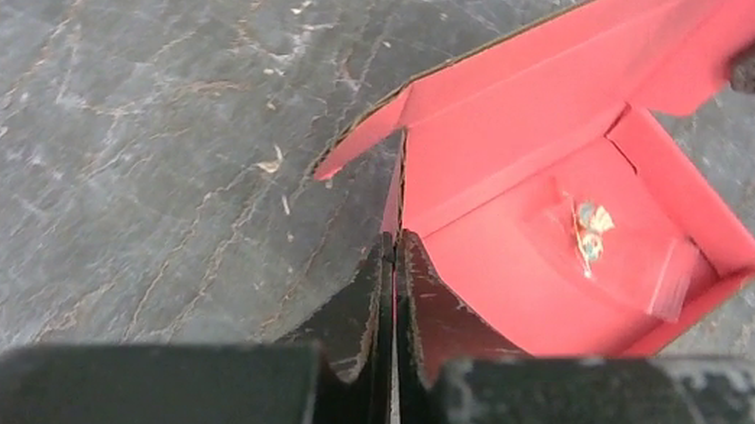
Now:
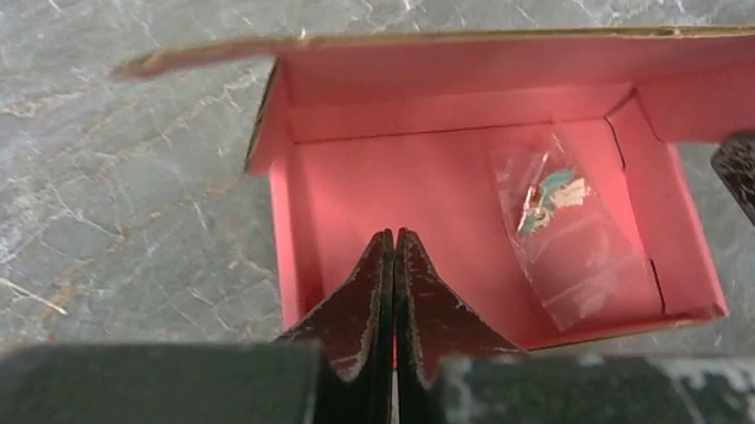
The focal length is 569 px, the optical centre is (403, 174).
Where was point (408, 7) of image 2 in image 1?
[356, 89]
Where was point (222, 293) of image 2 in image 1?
hidden
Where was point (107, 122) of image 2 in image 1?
[145, 301]
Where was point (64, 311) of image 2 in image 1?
out of view
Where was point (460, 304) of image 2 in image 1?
on the gripper
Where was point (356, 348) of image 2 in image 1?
on the gripper
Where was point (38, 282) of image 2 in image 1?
out of view
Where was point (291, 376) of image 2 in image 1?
on the gripper
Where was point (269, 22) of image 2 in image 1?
[243, 150]
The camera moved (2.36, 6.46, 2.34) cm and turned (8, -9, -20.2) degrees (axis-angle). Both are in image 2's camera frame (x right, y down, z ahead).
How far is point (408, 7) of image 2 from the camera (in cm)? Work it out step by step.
Same point in image 1: (356, 89)
Lens distortion: small
With the camera's turn undone = (356, 89) rotated by (-8, 9, 20.2) degrees = (462, 172)
Disparity in y = 172 − 7 = 165 px
Pixels from centre = 172 − 174 = -2 px
Depth = (focal length × move down − pixels from centre × move ahead) / disparity = (569 × 6.46 − (-2) × 2.34) / 165 = (3675.74 − (-4.68)) / 165 = 3680.42 / 165 = 22.3 cm
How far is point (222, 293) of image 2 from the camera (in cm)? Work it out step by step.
Same point in image 1: hidden, so can't triangulate
Depth ≈ 17.9 cm
